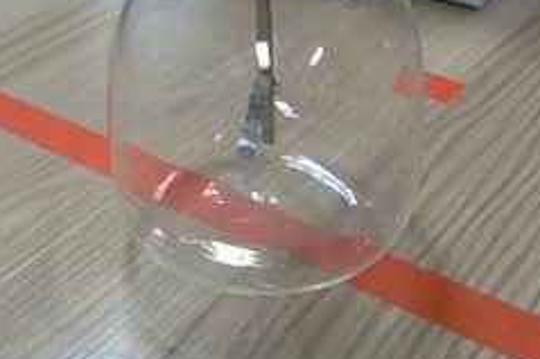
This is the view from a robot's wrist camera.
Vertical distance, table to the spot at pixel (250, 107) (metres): 0.070
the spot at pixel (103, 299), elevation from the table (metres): 0.000
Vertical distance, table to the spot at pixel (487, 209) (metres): 0.000
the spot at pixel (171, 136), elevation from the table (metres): 0.061
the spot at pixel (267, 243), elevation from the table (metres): 0.031
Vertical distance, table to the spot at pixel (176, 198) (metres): 0.042
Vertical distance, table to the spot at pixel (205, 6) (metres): 0.091
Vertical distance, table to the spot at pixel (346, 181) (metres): 0.049
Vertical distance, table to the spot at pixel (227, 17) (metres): 0.090
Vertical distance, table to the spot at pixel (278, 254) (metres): 0.027
